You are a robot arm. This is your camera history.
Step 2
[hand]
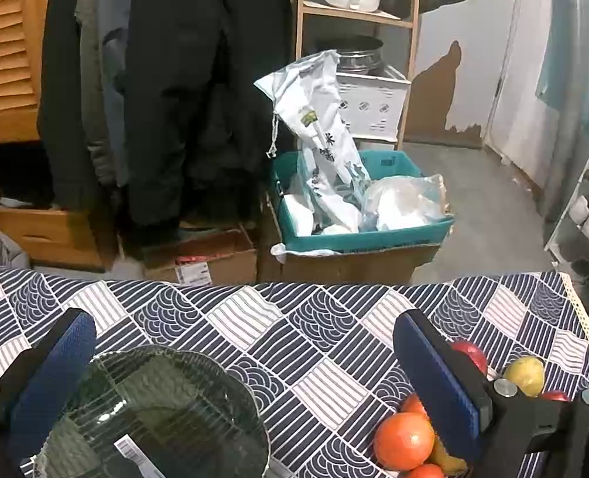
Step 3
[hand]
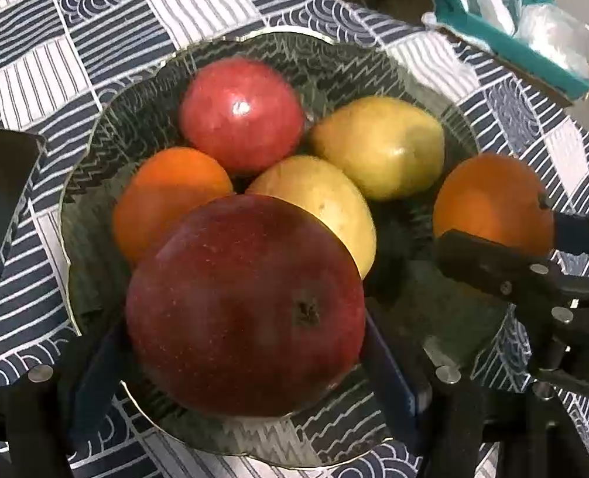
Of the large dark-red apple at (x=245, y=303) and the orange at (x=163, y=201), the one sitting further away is the orange.
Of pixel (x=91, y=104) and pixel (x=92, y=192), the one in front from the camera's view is pixel (x=92, y=192).
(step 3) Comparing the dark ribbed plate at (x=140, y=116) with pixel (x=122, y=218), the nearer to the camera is pixel (x=122, y=218).
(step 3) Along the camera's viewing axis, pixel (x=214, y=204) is 96 mm out.
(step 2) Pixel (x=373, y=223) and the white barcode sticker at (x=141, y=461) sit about 571 mm from each other.
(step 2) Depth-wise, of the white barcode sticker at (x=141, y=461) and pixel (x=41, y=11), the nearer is the white barcode sticker at (x=141, y=461).
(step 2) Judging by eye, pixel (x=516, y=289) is 531 mm from the camera.
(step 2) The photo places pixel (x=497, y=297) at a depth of 520 mm.
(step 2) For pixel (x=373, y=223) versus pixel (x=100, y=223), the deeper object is pixel (x=100, y=223).
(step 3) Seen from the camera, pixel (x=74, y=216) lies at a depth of 159 mm.
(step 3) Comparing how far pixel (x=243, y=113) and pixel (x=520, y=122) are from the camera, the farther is pixel (x=520, y=122).
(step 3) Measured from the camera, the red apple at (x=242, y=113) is 164 mm away.
